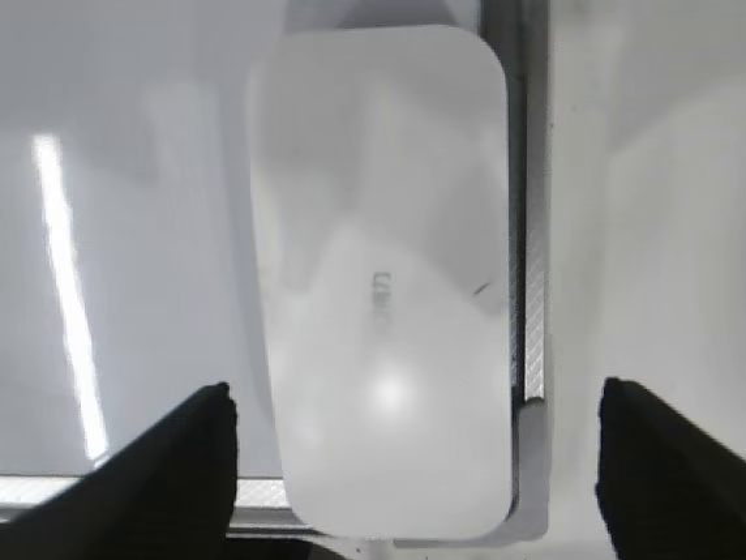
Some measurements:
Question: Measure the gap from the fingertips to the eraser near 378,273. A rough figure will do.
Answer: The gap is 4 centimetres.

